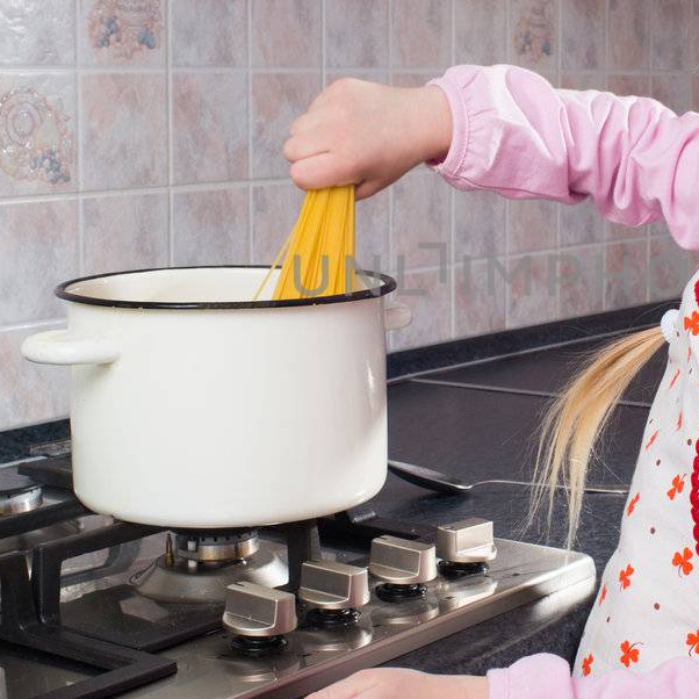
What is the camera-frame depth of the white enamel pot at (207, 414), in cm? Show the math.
Edge pixels: (21, 351), (385, 351)
True size across the view ~ 18.0 cm
Apparent size = 385 - 21 = 364 px
Focal length ~ 1710 px
Depth = focal length * true size / apparent size = 1710 * 18.0 / 364 = 84.6 cm
